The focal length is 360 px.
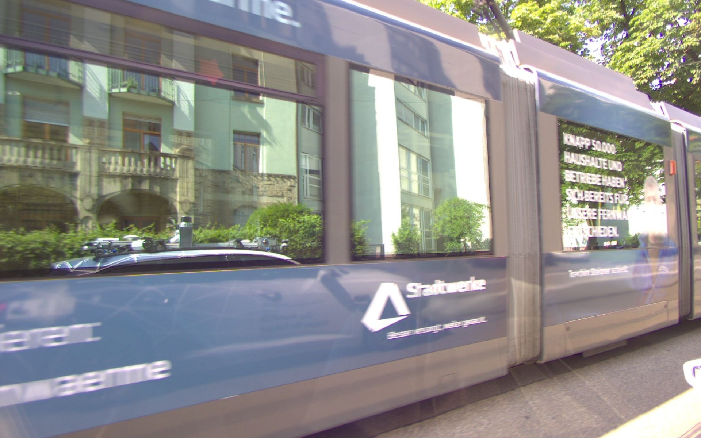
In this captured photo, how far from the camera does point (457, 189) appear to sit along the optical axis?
3.17 m

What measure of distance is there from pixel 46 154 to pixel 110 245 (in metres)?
0.45

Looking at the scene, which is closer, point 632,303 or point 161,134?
point 161,134

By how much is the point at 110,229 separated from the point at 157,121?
97.9 inches

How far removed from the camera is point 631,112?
14.2 feet

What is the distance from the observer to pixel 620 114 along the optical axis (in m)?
4.21

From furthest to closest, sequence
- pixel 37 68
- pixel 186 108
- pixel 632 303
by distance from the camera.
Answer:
pixel 632 303 > pixel 186 108 > pixel 37 68

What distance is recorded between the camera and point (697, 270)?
206 inches

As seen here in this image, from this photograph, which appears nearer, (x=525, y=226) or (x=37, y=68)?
(x=37, y=68)

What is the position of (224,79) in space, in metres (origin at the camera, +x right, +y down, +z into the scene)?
(-0.69, -0.73, 1.93)

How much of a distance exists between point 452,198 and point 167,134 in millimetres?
3114

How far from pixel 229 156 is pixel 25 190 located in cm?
288

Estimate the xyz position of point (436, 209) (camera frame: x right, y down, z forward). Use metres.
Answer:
(0.70, -0.09, 3.01)

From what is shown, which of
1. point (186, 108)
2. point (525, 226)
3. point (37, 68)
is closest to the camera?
point (37, 68)

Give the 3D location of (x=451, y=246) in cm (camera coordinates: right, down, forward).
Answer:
(83, 20, 300)

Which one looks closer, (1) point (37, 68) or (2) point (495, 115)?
(1) point (37, 68)

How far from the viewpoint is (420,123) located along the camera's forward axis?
2.71 metres

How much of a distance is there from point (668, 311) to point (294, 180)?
5143 mm

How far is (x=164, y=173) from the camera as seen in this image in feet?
12.7

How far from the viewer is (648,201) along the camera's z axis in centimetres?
449

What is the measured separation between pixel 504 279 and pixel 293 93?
2.20 meters

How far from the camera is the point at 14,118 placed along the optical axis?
1.46m

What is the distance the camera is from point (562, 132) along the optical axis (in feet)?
11.8
